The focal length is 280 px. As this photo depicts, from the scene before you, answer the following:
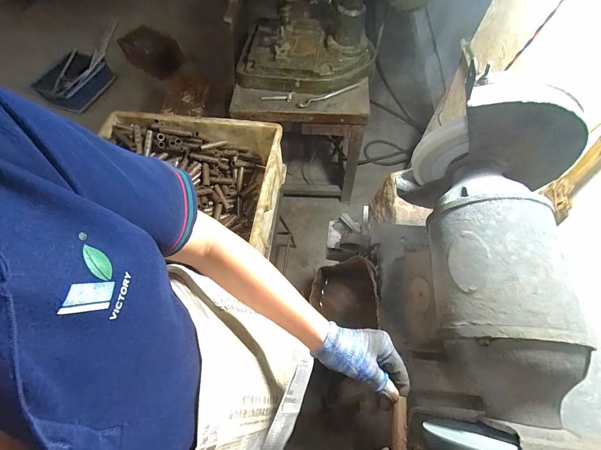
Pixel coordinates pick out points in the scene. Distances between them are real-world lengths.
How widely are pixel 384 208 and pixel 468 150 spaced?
1.458 feet

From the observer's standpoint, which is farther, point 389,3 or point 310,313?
point 389,3

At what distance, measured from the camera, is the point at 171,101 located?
55.64 inches

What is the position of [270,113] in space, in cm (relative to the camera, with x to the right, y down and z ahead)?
(-10.9, -40.9, 103.7)

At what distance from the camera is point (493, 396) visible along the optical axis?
1.094ft

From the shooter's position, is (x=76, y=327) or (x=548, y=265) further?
(x=548, y=265)

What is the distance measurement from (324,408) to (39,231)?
3.969 ft

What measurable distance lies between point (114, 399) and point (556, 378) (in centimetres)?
40.7

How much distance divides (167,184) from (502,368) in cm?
41.6

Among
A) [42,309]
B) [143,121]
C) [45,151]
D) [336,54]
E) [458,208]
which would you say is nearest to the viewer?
[42,309]

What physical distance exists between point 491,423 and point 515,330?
0.379 feet

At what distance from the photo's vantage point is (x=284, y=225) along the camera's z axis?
4.374 ft

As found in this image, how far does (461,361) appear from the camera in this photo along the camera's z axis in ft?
1.160

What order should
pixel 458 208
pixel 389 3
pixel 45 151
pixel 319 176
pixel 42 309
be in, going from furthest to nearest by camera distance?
pixel 319 176 > pixel 389 3 > pixel 458 208 > pixel 45 151 > pixel 42 309

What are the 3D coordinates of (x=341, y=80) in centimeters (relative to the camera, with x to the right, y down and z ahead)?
(15.3, -54.1, 105.5)

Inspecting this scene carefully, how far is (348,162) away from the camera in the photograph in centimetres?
129.8

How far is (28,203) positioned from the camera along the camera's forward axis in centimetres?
16.1

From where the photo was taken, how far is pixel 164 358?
0.772 feet

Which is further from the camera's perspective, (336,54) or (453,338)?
(336,54)

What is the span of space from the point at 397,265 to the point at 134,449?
0.522 meters

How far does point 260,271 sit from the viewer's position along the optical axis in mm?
368

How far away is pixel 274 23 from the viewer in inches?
44.85

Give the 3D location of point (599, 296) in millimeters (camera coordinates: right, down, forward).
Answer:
(818, 197, 774)
